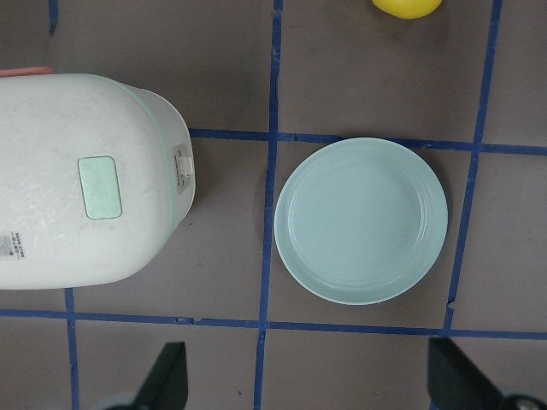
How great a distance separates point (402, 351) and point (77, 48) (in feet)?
1.777

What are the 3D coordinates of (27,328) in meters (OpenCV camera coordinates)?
(-0.326, 0.164, 0.511)

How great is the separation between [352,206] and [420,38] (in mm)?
201

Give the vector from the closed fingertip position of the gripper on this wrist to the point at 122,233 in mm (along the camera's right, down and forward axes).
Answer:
(-127, -37, 133)

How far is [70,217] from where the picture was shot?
28.7cm

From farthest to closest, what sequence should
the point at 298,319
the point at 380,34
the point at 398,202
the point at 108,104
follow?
1. the point at 298,319
2. the point at 398,202
3. the point at 380,34
4. the point at 108,104

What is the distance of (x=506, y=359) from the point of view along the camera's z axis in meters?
0.525

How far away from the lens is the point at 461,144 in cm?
46.4

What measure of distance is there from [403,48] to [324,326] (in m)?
0.351

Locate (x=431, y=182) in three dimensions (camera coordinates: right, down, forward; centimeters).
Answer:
(17.6, -2.3, 45.5)

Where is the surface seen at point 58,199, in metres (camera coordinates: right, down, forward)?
(-0.159, -0.002, 0.284)

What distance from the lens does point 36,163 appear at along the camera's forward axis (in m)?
0.278

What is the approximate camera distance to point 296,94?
17.72 inches

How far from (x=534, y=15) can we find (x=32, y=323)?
0.707 m

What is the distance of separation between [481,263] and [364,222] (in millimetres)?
162

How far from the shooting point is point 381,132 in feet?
1.510

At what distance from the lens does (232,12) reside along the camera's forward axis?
431 mm

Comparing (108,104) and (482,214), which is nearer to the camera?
(108,104)

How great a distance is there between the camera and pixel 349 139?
0.439m

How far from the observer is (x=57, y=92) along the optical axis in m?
0.274

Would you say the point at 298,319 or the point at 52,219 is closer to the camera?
the point at 52,219

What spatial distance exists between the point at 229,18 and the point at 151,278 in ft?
1.060

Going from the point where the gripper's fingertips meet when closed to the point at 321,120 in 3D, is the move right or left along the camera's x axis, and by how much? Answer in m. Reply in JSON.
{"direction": "right", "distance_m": 0.039}

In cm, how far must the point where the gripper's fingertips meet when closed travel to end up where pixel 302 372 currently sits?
40.5

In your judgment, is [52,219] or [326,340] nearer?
[52,219]

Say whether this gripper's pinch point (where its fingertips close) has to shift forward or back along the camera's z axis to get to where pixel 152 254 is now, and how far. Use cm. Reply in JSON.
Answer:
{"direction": "forward", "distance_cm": 15.3}

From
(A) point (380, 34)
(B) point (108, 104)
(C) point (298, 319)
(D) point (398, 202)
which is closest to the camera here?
(B) point (108, 104)
